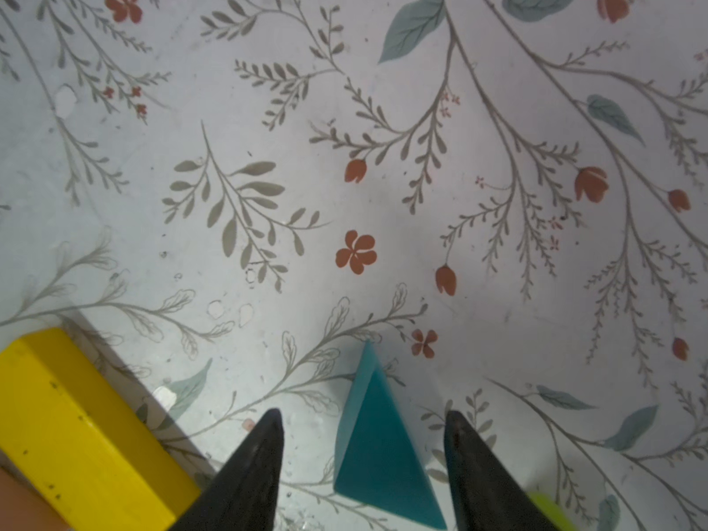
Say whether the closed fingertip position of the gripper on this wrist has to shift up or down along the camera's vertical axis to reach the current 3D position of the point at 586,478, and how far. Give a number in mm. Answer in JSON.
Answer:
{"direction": "down", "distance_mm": 38}

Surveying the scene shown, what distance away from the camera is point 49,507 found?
12.1 centimetres

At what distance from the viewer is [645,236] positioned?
127 mm

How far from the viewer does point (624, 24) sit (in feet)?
0.41

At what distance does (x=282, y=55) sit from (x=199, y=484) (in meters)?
0.17

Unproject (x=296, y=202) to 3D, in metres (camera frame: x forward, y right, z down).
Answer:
(0.122, -0.023, -0.024)

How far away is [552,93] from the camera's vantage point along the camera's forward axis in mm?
124

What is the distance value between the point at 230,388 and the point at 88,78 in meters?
0.13

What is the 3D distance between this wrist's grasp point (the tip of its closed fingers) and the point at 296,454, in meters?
0.05

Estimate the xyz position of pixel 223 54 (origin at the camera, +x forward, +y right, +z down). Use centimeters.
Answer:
(12.0, -5.2, -7.9)

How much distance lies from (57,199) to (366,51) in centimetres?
13.4

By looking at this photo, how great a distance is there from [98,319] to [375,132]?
0.431ft

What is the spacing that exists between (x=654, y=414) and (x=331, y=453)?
5.68 inches

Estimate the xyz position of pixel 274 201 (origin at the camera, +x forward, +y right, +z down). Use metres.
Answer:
(0.122, -0.032, -0.024)

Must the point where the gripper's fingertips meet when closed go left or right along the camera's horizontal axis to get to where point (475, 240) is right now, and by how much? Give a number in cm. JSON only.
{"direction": "right", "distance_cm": 4.8}

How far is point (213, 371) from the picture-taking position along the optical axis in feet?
0.41

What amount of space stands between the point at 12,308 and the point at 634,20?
28.1 centimetres

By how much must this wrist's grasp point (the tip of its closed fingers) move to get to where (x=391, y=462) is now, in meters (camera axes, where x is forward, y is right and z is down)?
(0.001, 0.009, 0.010)

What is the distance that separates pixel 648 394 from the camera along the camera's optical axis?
0.423 feet

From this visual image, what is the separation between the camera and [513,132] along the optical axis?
0.408 feet

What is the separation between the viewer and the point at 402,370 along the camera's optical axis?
4.94 inches

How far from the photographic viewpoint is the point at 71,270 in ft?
0.40
